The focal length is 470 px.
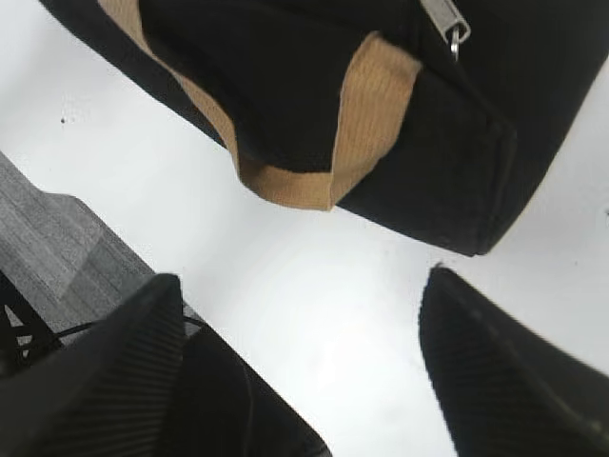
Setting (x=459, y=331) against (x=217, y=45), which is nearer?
(x=459, y=331)

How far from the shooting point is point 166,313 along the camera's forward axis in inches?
4.22

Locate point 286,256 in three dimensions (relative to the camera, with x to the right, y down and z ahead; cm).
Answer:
(-1.5, 3.5, 35.9)

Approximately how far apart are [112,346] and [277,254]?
27.9 cm

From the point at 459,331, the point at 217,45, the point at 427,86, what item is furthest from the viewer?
the point at 217,45

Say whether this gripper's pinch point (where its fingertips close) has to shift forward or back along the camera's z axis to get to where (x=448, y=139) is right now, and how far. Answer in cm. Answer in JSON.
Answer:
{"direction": "forward", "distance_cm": 5.9}

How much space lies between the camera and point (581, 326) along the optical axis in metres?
0.287

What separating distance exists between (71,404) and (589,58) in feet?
1.075

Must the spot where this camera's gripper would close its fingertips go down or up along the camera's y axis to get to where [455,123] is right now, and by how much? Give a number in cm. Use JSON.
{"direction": "up", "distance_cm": 5.8}

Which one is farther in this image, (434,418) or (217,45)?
(434,418)

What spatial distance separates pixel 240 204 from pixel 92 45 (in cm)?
16.4

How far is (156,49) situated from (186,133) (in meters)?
0.189

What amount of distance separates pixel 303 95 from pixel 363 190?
7.1cm

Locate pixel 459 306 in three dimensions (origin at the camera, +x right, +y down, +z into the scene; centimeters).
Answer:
(3.1, 2.0, 9.6)

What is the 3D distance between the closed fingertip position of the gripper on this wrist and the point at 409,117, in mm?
93

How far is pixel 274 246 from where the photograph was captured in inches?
14.31

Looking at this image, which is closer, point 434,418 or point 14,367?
point 434,418

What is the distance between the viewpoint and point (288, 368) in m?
0.353

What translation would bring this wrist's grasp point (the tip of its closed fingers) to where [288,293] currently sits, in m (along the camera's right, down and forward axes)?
(-0.012, 0.038, 0.236)

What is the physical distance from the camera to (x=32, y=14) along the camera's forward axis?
1.540 ft

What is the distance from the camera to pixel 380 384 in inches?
12.92

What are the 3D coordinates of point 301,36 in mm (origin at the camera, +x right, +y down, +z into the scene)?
(-2, -67, 180)

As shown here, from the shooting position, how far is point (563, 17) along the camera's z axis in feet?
0.966

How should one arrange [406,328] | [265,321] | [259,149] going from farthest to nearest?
1. [265,321]
2. [406,328]
3. [259,149]

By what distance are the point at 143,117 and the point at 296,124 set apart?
0.234 metres

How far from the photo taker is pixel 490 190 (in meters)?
0.202

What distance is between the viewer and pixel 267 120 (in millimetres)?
246
